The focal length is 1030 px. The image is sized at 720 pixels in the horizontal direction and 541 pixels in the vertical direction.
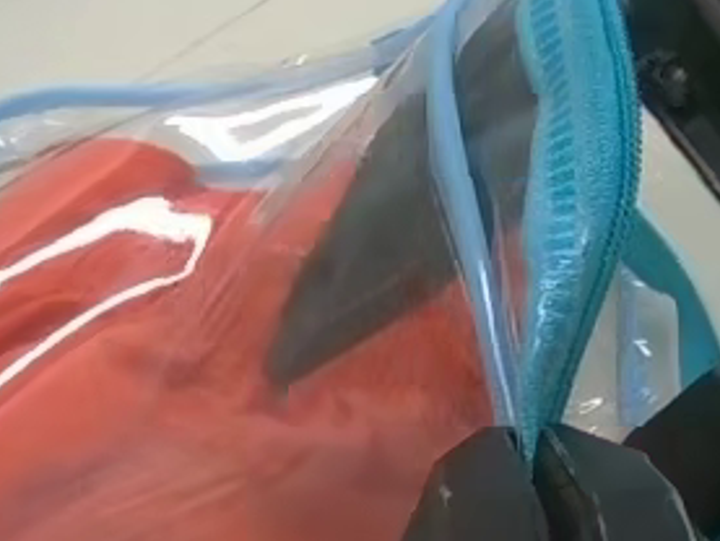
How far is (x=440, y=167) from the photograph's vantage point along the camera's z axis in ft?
0.446

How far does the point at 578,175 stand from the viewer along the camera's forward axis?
0.106m

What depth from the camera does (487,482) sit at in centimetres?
7.6

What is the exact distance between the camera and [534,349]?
96mm

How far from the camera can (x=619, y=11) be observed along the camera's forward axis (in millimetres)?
116
